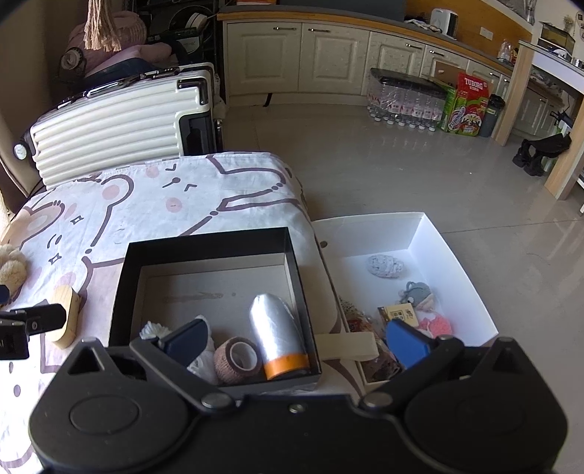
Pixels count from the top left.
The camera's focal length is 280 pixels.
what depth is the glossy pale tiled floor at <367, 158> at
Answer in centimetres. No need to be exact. I'd estimate 97 cm.
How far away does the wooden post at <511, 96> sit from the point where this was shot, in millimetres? The wooden post at <511, 96> sits about 1138 mm away.
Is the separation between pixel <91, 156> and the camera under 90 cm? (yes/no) yes
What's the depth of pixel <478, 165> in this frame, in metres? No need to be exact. The camera is 1.06 m from pixel <478, 165>.
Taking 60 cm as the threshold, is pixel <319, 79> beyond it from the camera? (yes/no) yes
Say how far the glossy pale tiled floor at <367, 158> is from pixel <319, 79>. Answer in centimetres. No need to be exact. approx 63 cm
